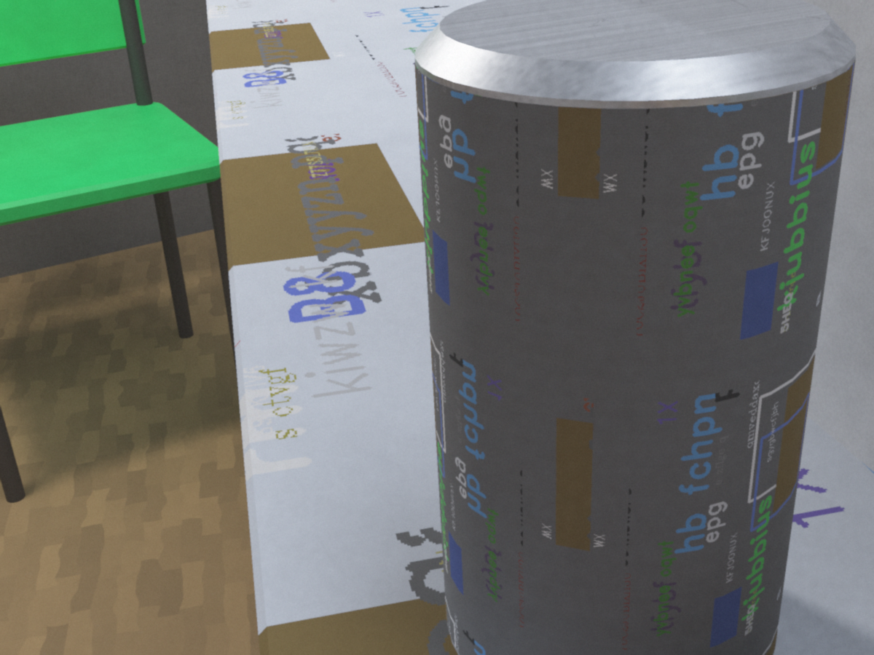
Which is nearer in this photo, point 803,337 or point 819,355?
point 803,337

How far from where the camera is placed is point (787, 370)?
15.8cm

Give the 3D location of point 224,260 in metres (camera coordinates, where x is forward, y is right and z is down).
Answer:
(1.582, -0.324, -0.103)

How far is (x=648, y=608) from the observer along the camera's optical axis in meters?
0.17

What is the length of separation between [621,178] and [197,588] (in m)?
1.34

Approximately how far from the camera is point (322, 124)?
552 millimetres

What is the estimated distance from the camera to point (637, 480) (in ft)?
0.52

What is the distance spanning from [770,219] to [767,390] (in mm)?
29

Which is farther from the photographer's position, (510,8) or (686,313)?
(510,8)

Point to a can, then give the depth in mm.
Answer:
(625,312), 145 mm

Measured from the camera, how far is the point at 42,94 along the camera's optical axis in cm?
222.3

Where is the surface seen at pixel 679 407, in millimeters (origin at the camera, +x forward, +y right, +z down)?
(152, 36, 12)

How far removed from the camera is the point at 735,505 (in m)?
0.16

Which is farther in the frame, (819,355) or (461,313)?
(819,355)

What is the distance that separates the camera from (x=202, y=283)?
2.25 meters

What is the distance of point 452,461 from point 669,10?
8.2 centimetres

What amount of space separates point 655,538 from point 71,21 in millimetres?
1759

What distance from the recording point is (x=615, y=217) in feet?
0.46
